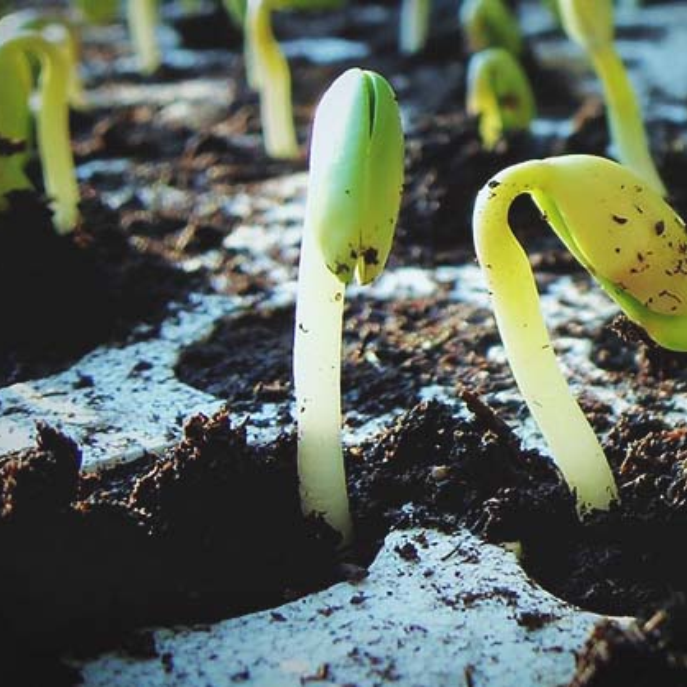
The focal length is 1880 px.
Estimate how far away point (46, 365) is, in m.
0.284
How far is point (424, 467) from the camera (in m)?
0.248
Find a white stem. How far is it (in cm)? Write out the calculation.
Pixel: (321, 390)
Edge pixels: (311, 232), (344, 541)
Size in pixels = √((344 - 311)² + (541 - 232)²) = 311 px
Real size ≈ 3.8 cm
Distance = focal length · real size / size in pixels = 1880 · 3.8 / 311 = 23.0 cm
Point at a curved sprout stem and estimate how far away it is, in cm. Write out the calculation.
Pixel: (534, 344)
Edge pixels: (488, 186), (590, 508)
Size in pixels = √((590 - 488)² + (508 - 186)²) = 338 px
Real size ≈ 4.1 cm
Distance = focal length · real size / size in pixels = 1880 · 4.1 / 338 = 22.8 cm
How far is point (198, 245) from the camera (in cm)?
33.3
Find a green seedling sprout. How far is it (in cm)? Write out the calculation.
Pixel: (334, 263)
Edge pixels: (311, 513), (360, 69)
Size in pixels = √((360 - 311)² + (513 - 69)²) = 447 px
Real size ≈ 5.0 cm
Distance = focal length · real size / size in pixels = 1880 · 5.0 / 447 = 21.0 cm
